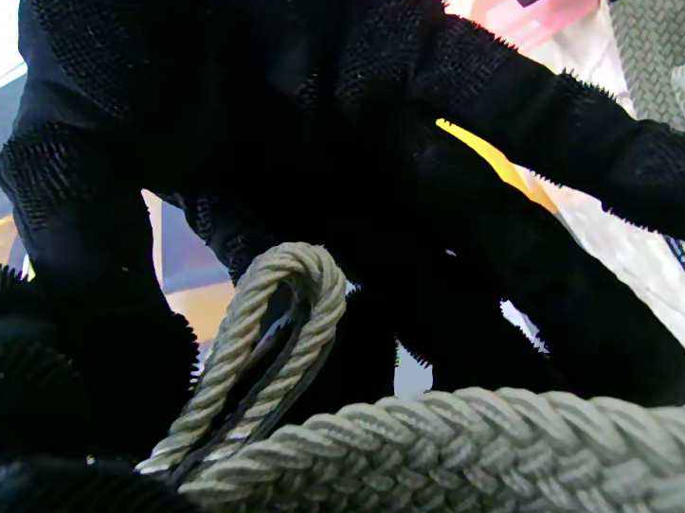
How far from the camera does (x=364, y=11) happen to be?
0.384 feet

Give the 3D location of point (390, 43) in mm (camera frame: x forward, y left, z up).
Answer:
(119, -11, 49)

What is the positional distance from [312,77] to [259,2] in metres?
0.02

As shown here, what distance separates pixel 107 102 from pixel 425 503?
0.10 metres

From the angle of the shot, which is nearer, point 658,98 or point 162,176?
point 162,176

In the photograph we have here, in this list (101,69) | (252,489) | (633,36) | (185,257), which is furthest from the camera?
(185,257)

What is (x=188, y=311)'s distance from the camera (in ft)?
1.86

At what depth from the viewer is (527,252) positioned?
0.11 metres

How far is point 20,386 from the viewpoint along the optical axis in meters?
0.06

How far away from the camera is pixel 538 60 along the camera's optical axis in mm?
379

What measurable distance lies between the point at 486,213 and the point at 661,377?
46mm

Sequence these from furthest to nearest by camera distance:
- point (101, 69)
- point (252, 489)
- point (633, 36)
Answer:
1. point (633, 36)
2. point (101, 69)
3. point (252, 489)

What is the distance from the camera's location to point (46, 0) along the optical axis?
0.346 feet

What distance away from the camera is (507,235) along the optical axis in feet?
0.37

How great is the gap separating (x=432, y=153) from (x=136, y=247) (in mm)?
68

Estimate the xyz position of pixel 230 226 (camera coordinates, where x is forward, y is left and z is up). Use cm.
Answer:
(13.3, 2.9, 0.8)

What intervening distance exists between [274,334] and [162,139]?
0.05 metres

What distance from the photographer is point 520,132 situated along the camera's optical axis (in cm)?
11.8

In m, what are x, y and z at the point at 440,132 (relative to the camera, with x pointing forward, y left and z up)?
(0.124, -0.023, 0.030)

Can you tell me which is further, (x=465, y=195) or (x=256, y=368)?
(x=465, y=195)

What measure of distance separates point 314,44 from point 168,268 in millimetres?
539

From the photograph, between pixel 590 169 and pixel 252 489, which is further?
pixel 590 169

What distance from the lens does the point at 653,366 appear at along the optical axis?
0.305 feet
